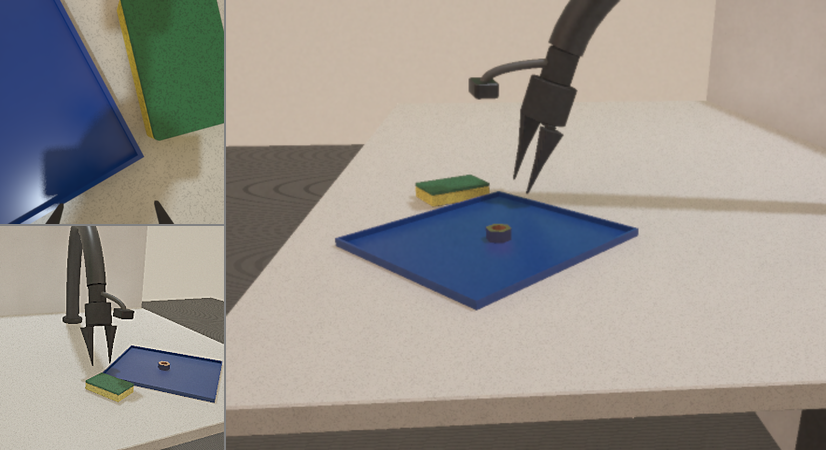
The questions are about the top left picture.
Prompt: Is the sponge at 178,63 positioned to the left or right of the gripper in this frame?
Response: Pretty sure it's right.

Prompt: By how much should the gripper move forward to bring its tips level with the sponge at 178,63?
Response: Estimated 3.3 cm.

